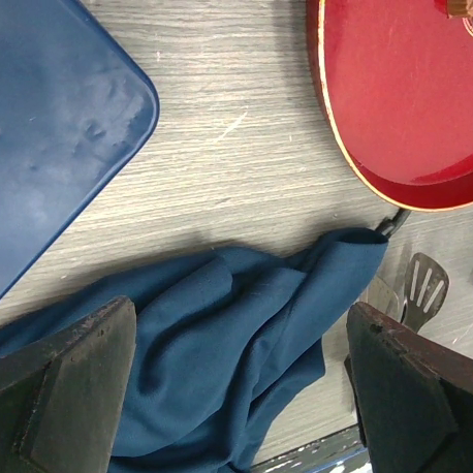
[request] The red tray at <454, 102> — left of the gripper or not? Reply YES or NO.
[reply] NO
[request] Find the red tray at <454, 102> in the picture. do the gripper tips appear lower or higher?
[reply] lower
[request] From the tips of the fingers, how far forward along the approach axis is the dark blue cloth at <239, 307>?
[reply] 7.3 centimeters
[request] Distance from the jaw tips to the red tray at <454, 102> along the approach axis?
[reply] 20.2 centimeters
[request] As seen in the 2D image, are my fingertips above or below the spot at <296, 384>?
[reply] above
